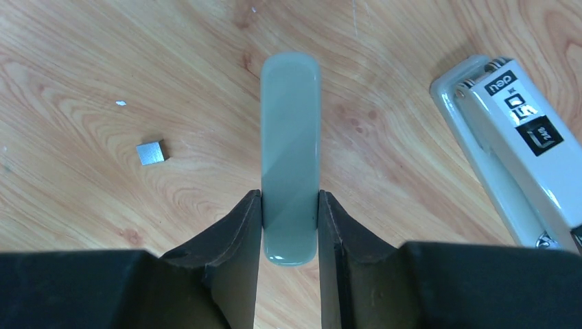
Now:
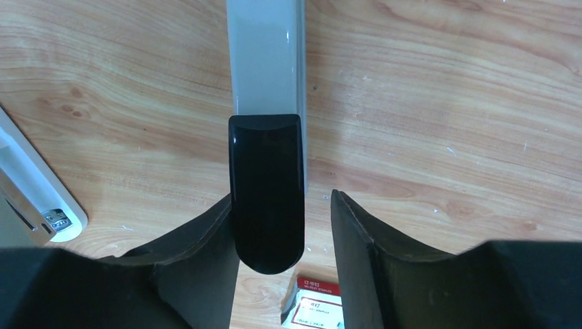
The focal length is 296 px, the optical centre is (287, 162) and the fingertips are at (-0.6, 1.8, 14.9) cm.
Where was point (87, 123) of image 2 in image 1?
[361, 140]
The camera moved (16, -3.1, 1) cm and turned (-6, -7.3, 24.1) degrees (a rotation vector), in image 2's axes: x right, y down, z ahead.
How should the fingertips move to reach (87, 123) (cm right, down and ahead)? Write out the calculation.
Match in image 1: (361, 140)
Lens distortion: small
Corrected for the turn = (361, 140) rotated by (6, 7.3, -24.1) degrees = (380, 70)
Parallax in x = 380 − 87 = 293 px
Pixels from centre = 380 − 287 = 93 px
Depth = (focal length × move right − pixels from centre × move ahead) / parallax = (296 × 16 − 93 × 1) / 293 = (4736 − 93) / 293 = 4643 / 293 = 15.8 cm
Right of the camera ≈ -10.8 cm
Down from the camera ≈ -2.2 cm
From the fingertips = (right, down, depth) − fingertips = (-10.8, -2.2, 15.8) − (-0.6, 1.8, 14.9) = (-10.2, -4.0, 0.9) cm
If I closed now, would that point be between the fingertips? no
